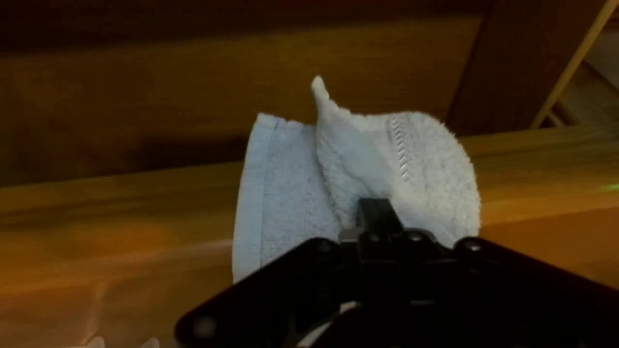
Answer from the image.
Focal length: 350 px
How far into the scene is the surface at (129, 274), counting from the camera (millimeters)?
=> around 169 mm
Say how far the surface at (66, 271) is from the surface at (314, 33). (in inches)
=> around 11.4 in
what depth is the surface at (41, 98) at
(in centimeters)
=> around 35.8 cm
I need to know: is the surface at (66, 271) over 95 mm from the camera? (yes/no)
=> yes
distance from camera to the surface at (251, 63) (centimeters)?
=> around 36.6 cm
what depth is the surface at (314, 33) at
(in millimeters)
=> around 353 mm
